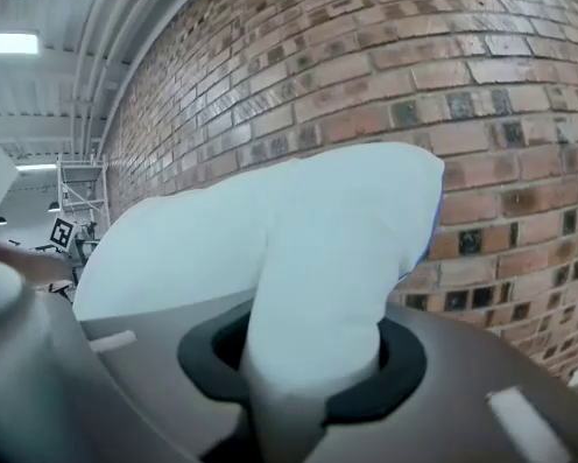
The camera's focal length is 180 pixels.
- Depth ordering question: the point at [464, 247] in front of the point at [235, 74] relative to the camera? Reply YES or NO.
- YES.
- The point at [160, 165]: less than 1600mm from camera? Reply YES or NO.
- YES.
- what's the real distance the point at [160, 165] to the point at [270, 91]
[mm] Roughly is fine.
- Approximately 649mm.
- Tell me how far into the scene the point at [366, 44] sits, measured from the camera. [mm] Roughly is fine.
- The camera is 210mm from the point at [366, 44].
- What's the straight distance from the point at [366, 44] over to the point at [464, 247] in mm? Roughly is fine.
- About 434mm, straight-line.
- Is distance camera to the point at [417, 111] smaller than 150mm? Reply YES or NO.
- NO.
